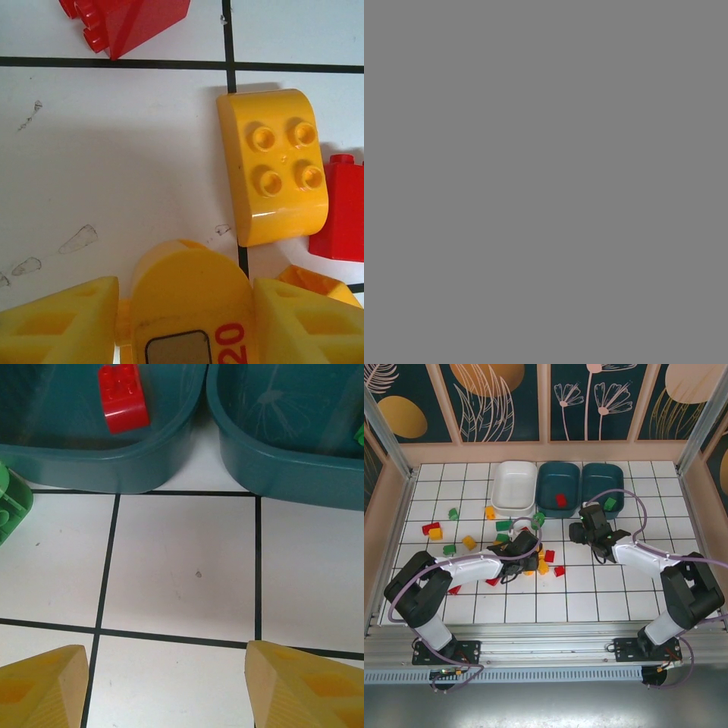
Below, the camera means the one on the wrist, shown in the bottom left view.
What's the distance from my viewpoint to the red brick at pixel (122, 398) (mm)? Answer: 221 millimetres.
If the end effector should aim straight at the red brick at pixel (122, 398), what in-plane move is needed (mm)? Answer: Left 29 millimetres / up 74 millimetres.
